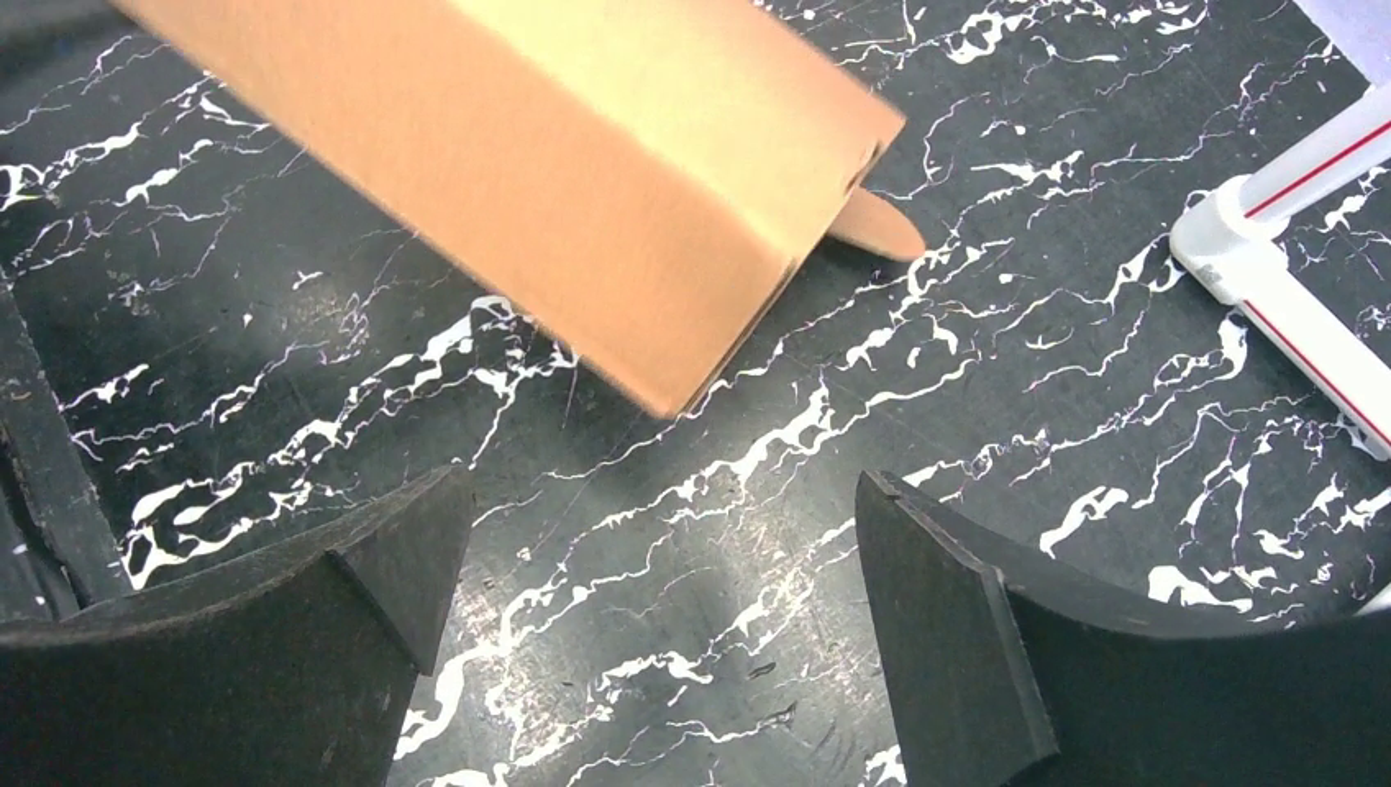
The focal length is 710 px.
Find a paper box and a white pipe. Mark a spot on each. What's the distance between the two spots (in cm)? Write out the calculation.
Paper box: at (620, 148), depth ≈ 17.7 cm
White pipe: at (1345, 148), depth ≈ 27.8 cm
Offset in the image plane ≈ 27.7 cm
Depth offset = 27.8 − 17.7 = 10.1 cm
Total distance = √(offset in the image plane² + depth offset²) = √(27.7² + 10.1²) = 29.5 cm
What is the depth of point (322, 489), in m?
0.34
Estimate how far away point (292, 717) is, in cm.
8.2
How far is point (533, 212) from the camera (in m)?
0.19
